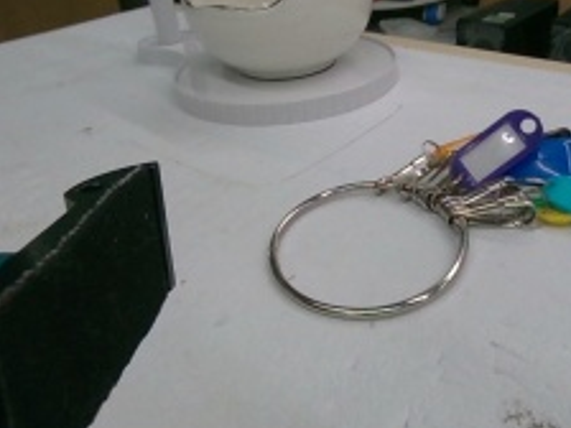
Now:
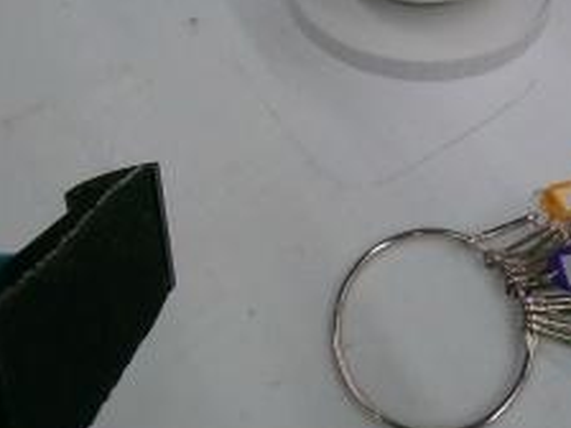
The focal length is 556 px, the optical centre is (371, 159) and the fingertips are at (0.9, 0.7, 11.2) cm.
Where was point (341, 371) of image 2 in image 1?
[294, 291]
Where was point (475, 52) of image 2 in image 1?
[348, 88]
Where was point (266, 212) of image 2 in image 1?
[183, 216]
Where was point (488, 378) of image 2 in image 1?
[433, 262]
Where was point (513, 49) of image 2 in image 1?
[378, 87]
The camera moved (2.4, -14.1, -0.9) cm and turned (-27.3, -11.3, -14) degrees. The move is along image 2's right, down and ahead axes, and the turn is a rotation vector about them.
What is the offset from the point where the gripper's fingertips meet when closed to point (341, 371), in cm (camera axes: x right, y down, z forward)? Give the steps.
Same point in image 1: (294, 291)
Lens distortion: small
Without the rotation = (294, 291) rotated by (27.3, 11.3, 14) degrees = (408, 14)
Disparity in y = 14 − 371 = -357 px
Pixels from centre = 14 − 159 = -145 px
Depth = (focal length × move down − pixels from centre × move ahead) ÷ disparity = (556 × (-14.1) − (-145) × (-0.9)) ÷ (-357) = (-7839.6 − 130.5) ÷ (-357) = -7970.1 ÷ (-357) = 22.3 cm
Right of the camera = (x − centre x) × depth ÷ focal length = (341 − 371) × 22.3 ÷ 556 = -1.2 cm
Down from the camera = (y − centre y) × depth ÷ focal length = (371 − 159) × 22.3 ÷ 556 = 8.5 cm
Offset = (right, down, depth) − fingertips = (-1.2, 8.5, 22.3) − (0.9, 0.7, 11.2) = (-2.1, 7.8, 11.1) cm
Would the fingertips close on that exact spot? no
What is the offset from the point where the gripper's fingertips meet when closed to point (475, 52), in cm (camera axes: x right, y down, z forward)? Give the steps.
Same point in image 1: (348, 88)
Lens distortion: small
Without the rotation = (348, 88) rotated by (27.3, 11.3, 14) degrees = (526, -215)
Disparity in y = -215 − 52 = -267 px
Pixels from centre = -215 − 159 = -374 px
Depth = (focal length × move down − pixels from centre × move ahead) ÷ disparity = (556 × (-14.1) − (-374) × (-0.9)) ÷ (-267) = (-7839.6 − 336.6) ÷ (-267) = -8176.2 ÷ (-267) = 30.6 cm
Right of the camera = (x − centre x) × depth ÷ focal length = (475 − 371) × 30.6 ÷ 556 = 5.7 cm
Down from the camera = (y − centre y) × depth ÷ focal length = (52 − 159) × 30.6 ÷ 556 = -5.9 cm
Offset = (right, down, depth) − fingertips = (5.7, -5.9, 30.6) − (0.9, 0.7, 11.2) = (4.8, -6.6, 19.4) cm
Would the fingertips close on that exact spot? no
